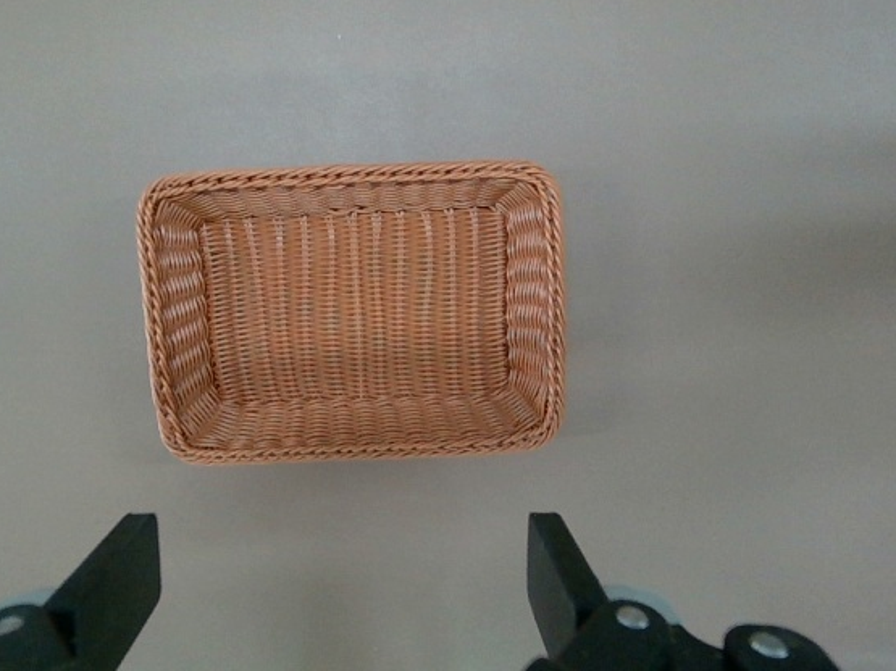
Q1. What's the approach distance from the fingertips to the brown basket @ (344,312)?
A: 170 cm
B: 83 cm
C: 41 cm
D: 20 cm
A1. C

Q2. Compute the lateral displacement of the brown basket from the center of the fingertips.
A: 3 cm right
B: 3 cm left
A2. B

